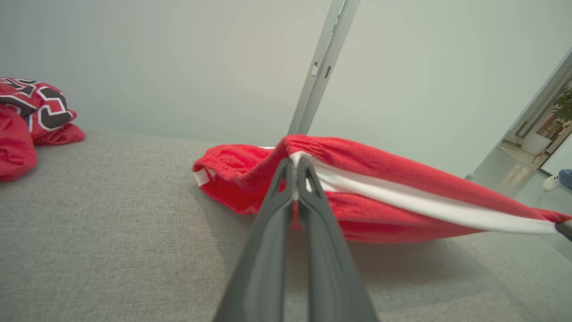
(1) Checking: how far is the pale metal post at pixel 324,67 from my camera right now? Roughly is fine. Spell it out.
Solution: Sixty-three centimetres
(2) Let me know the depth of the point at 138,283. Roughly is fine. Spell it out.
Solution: Fifteen centimetres
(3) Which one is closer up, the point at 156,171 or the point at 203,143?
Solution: The point at 156,171
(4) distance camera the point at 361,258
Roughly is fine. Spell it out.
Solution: Twenty-three centimetres
